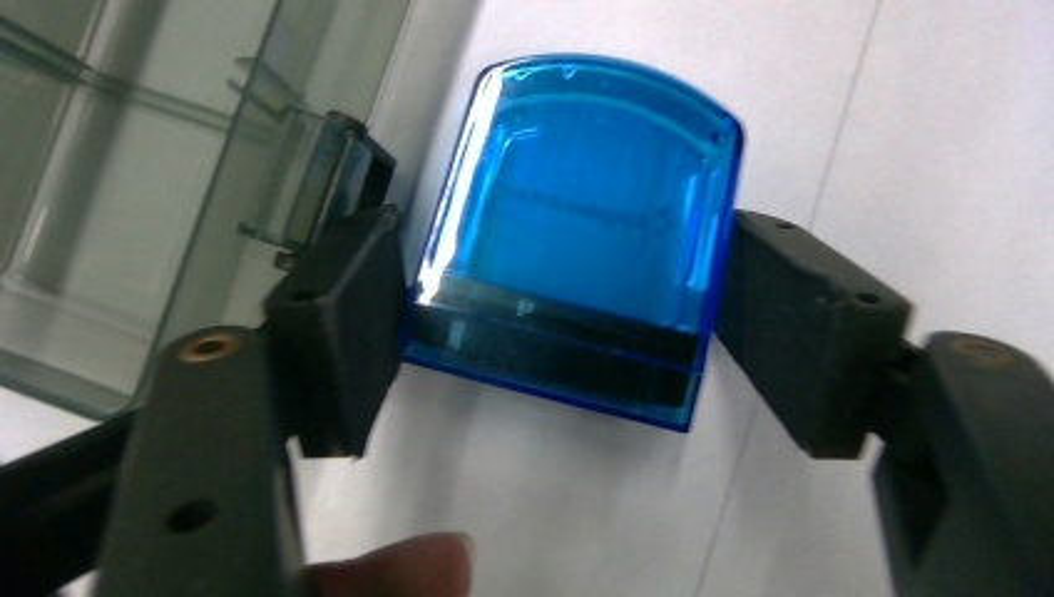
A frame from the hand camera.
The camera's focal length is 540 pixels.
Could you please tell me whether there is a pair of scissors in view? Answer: No, there are no scissors in view.
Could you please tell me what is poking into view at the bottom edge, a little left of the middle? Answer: A person's fingertip
Let's figure out how wide the little blue box at (577, 235) is. Measure in millimeters. Digits only. Answer: 47
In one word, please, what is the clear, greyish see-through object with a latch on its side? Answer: Container
